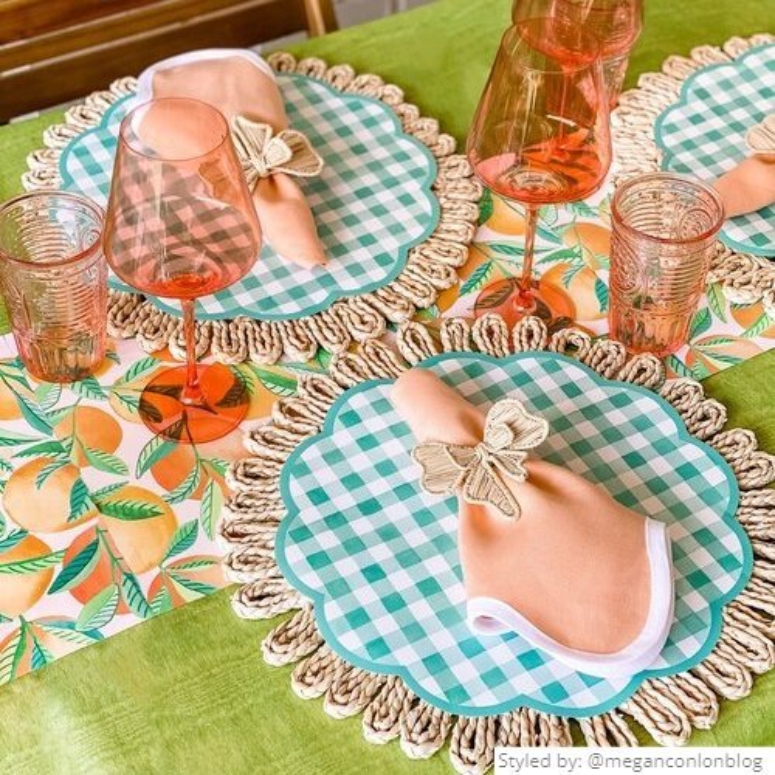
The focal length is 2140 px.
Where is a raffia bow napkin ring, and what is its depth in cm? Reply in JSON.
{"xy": [485, 459], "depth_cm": 144.8}
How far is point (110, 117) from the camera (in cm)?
178.0
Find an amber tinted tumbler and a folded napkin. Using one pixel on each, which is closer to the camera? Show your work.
Amber tinted tumbler: at (661, 258), depth ≈ 155.7 cm
Folded napkin: at (540, 537), depth ≈ 141.5 cm
Compare the depths: 141.5 < 155.7
Answer: folded napkin
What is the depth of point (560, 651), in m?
1.366
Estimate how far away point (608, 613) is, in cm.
138.2
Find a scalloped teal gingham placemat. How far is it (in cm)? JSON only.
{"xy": [416, 530], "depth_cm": 145.2}
